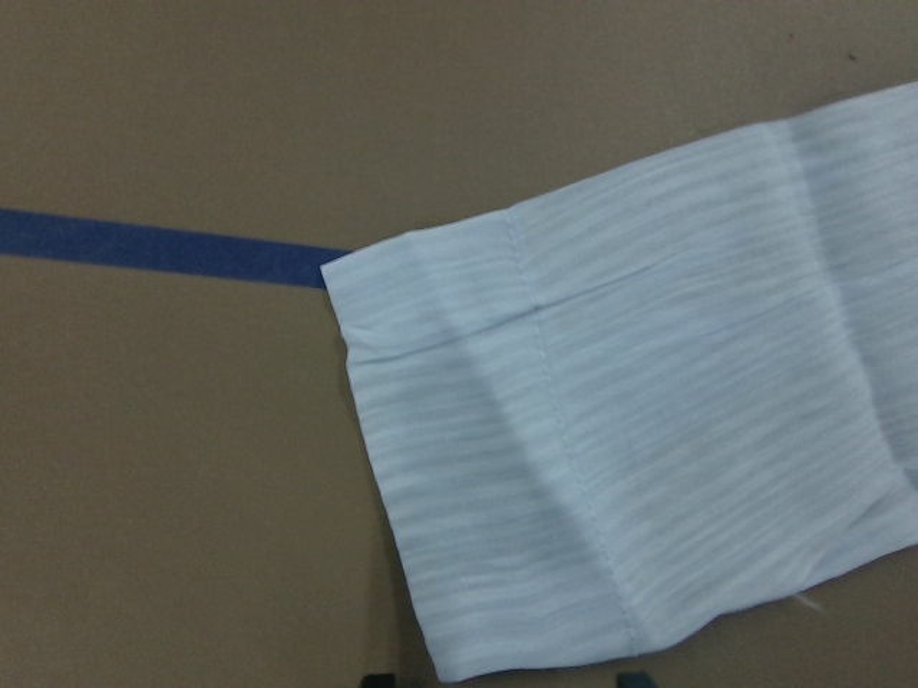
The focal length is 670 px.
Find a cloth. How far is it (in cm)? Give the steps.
Position in the image: (636, 380)
Opposite edges: (613, 171), (744, 606)
Size in the image = sqrt((744 - 613)**2 + (606 - 171)**2) = 454 px
Actual size ~ 11.8 cm
Depth = focal length * actual size / size in the image = 670 * 11.8 / 454 = 17.4 cm
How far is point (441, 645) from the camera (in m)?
0.15
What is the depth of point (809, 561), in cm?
17.7
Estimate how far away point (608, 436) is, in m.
0.17
